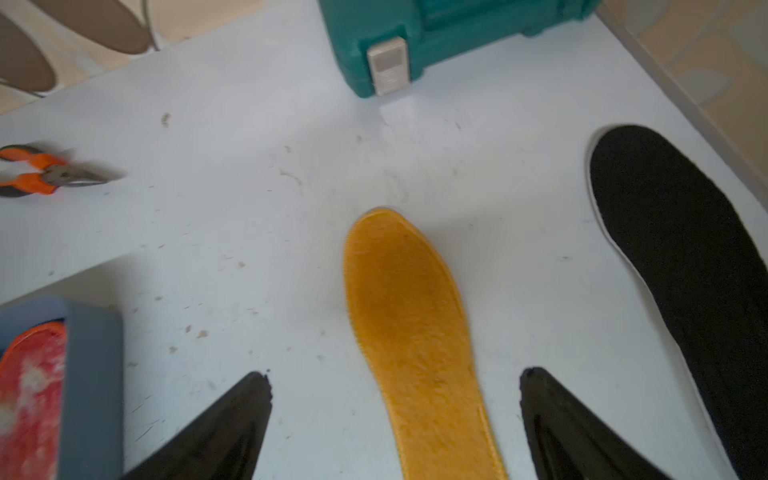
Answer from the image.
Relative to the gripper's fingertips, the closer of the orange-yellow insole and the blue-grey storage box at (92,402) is the orange-yellow insole.
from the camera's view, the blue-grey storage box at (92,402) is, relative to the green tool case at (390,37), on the left.
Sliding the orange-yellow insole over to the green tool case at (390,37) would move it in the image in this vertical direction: up.
